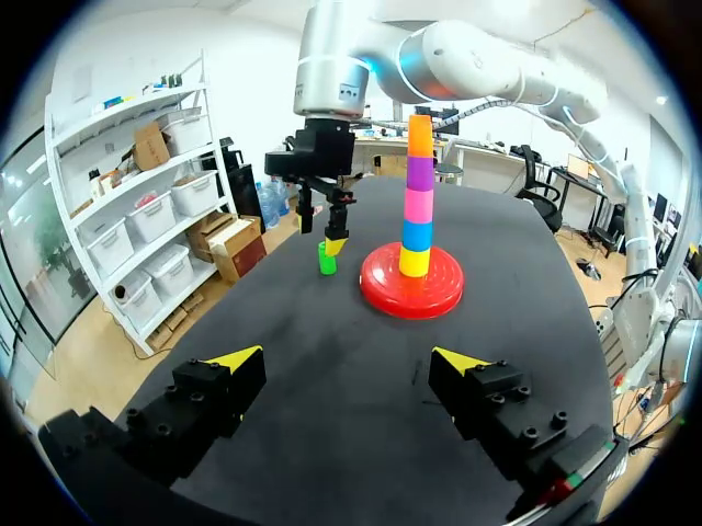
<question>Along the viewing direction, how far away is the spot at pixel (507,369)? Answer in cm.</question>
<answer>That's 6.7 cm.</answer>
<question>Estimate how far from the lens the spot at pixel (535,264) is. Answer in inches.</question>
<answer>15.6 in.</answer>
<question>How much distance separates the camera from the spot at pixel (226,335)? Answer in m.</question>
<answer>It's roughly 0.304 m from the lens.</answer>
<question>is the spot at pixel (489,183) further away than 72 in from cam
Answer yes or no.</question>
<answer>yes</answer>
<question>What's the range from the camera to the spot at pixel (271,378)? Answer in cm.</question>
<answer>I'd say 24.9 cm.</answer>
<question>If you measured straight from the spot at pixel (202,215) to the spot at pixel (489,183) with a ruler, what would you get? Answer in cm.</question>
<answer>The distance is about 302.2 cm.</answer>
